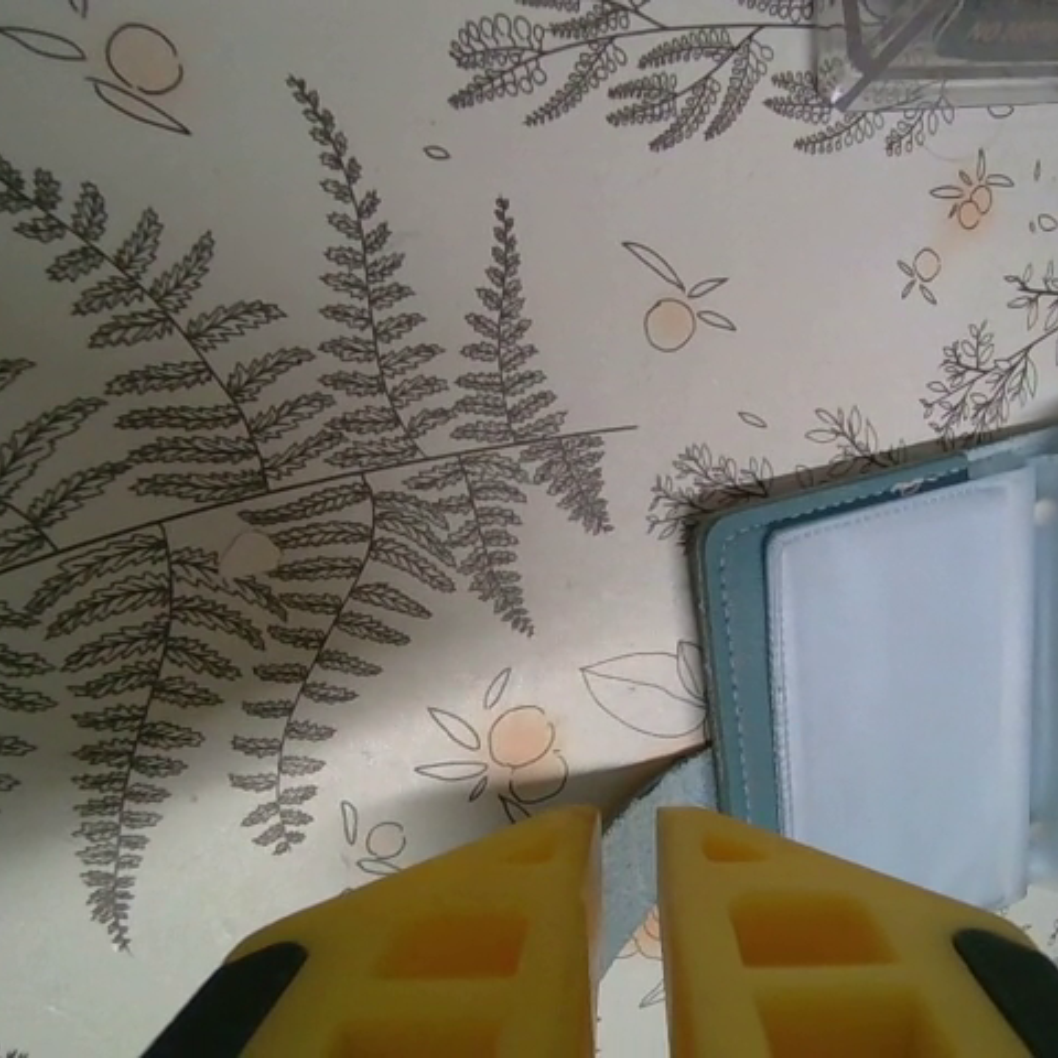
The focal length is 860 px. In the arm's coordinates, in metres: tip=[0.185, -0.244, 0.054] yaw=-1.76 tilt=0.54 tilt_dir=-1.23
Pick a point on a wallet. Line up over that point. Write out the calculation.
Wallet: pixel (1006, 666)
Spot straight below the gripper: (502, 713)
Gap right in the picture ≈ 0.097 m
Gap up in the picture ≈ -0.007 m (as if seen from straight overhead; perspective puts the point's pixel above the landing spot)
Picture right, in the arm's axes = (cos(yaw), sin(yaw)) = (cos(-1.76), sin(-1.76)) = (-0.188, -0.982)
Picture up, in the arm's axes = (-sin(yaw), cos(yaw)) = (0.982, -0.188)
Move = gap right · picture right + gap up · picture up = 0.097 · (-0.188, -0.982) + (-0.007) · (0.982, -0.188) = (-0.025, -0.094) m
Target = tip + move = (0.185, -0.244) + (-0.025, -0.094) = (0.160, -0.338) m
Distance to move = √((-0.025)² + (-0.094)²) = 0.097 m
Lined up before moving (within 0.02 m)? 0.097 ≥ 0.02, so no
